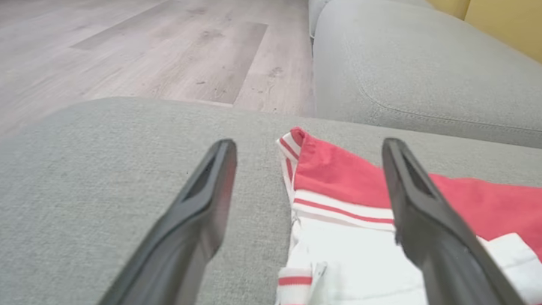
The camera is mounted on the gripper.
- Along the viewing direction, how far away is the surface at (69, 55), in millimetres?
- 1428 mm.
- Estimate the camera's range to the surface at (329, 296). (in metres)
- 0.178 m.
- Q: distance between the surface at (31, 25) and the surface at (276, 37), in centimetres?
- 114.0 cm.
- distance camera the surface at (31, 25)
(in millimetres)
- 1670 mm.
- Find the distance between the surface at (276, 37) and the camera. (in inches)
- 78.7 in.
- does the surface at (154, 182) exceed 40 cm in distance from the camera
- Nope.
